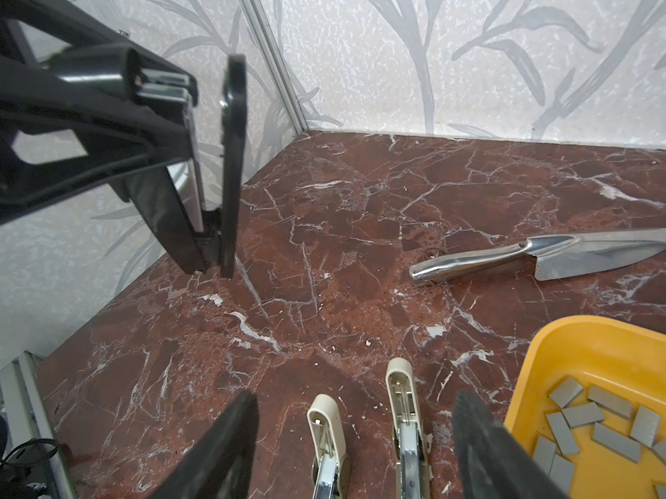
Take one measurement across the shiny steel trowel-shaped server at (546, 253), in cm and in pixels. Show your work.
Actual size ≈ 4.7 cm
Edge pixels: (544, 235), (549, 279)
Apparent size = √((549 − 544)² + (279 − 235)²) = 44 px
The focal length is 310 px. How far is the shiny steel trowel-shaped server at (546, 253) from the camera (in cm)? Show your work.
Distance = focal length × actual size ÷ apparent size = 310 × 4.7 ÷ 44 = 33.1 cm
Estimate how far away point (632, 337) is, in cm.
23.3
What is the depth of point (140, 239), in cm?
64.1
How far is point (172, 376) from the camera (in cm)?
40.6
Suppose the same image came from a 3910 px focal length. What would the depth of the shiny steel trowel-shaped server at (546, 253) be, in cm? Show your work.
Distance = focal length × actual size ÷ apparent size = 3910 × 4.7 ÷ 44 = 417.7 cm
